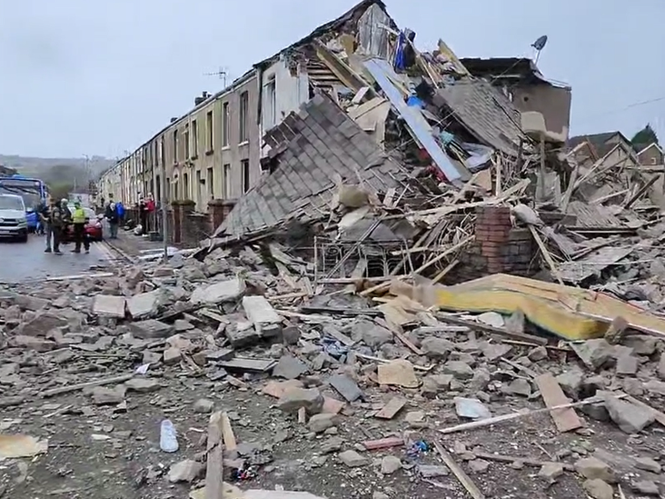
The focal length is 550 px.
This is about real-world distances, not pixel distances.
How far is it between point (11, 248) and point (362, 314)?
1566 centimetres

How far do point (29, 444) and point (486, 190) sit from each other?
7.65 meters

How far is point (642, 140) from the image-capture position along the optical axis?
221 ft

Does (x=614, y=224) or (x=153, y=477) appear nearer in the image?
(x=153, y=477)

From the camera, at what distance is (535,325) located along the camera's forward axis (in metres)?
5.71

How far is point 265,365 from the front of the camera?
16.2 ft

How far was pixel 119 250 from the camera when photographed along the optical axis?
17.8 metres

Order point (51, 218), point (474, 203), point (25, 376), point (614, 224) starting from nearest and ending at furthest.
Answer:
point (25, 376) < point (474, 203) < point (614, 224) < point (51, 218)

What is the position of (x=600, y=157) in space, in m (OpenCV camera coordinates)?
(6.92, -2.37, 14.85)

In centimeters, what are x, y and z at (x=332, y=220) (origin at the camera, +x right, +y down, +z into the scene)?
(0, -49, 943)

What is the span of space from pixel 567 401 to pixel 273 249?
20.6ft

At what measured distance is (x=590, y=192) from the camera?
508 inches

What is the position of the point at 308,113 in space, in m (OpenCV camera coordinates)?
(-0.56, -3.11, 12.61)

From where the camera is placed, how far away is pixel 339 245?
8498mm

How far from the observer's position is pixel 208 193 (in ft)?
79.8

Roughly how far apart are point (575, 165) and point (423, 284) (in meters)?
6.64

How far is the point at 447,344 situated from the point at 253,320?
2.03 metres

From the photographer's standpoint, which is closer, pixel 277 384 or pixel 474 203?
pixel 277 384

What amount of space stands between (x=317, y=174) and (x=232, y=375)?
6.93 m

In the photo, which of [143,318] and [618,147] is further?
[618,147]

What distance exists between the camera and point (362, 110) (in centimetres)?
1191

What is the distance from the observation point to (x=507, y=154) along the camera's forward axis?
1107 cm

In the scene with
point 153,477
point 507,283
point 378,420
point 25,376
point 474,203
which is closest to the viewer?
point 153,477
